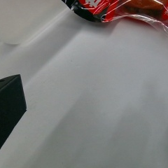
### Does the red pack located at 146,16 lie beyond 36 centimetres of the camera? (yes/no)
no

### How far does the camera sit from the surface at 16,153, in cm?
12.3 centimetres

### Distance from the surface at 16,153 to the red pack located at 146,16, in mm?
169 millimetres

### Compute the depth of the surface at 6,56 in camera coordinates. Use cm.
17.4 centimetres

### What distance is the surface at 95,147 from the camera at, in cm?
11.3 centimetres

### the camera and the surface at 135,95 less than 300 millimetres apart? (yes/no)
yes

